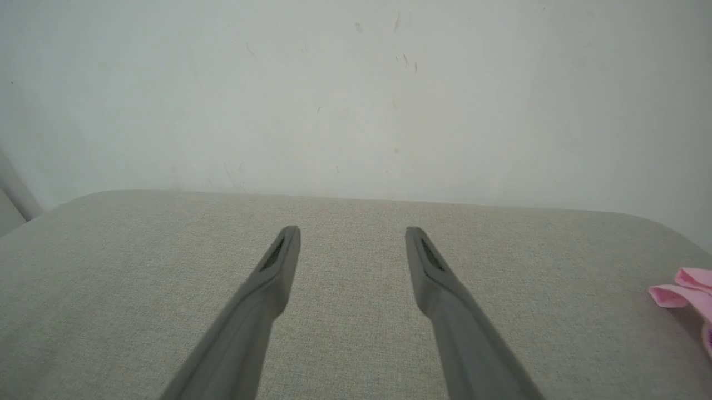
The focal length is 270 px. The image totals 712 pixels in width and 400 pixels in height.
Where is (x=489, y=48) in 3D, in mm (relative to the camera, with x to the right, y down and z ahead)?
(218, -243, 432)

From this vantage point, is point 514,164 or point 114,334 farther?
point 514,164

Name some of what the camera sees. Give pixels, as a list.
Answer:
- garment (681, 291)

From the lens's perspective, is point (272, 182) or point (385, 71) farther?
point (272, 182)

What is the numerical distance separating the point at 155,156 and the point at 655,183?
1.067m

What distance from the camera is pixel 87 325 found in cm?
24.3

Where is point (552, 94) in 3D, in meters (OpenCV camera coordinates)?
(0.334, -0.177, 0.450)

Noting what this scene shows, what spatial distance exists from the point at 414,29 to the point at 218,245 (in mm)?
433

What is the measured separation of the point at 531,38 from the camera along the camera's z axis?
1.361 feet

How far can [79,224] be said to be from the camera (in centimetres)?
40.8

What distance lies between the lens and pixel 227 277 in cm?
28.9

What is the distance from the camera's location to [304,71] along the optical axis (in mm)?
498

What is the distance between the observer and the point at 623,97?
1.419ft

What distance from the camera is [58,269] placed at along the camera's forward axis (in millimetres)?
312

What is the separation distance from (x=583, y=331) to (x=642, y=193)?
0.478 m

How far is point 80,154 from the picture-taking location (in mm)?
690

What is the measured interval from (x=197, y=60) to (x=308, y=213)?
382 mm

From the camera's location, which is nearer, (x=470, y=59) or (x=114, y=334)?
(x=114, y=334)
